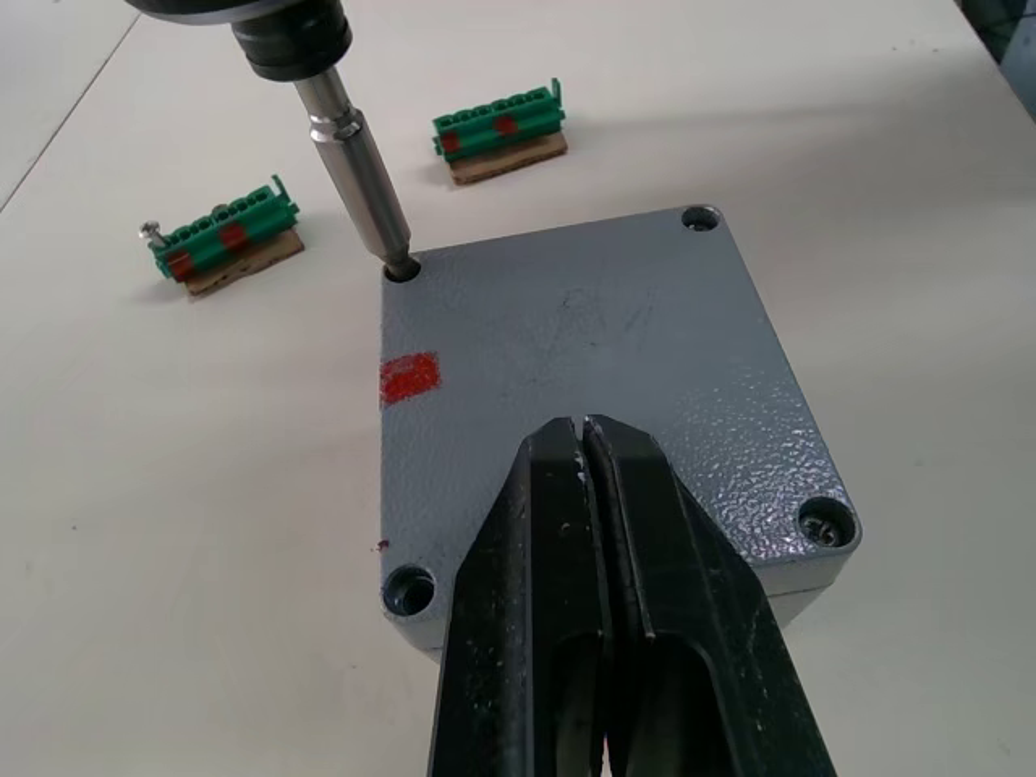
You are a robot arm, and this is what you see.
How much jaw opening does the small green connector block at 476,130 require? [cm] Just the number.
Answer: 1.6
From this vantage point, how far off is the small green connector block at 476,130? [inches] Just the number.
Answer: 8.9
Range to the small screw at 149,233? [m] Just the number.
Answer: 0.202
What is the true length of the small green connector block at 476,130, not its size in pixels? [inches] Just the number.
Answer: 1.9
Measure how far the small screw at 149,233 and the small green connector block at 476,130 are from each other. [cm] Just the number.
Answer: 11.6
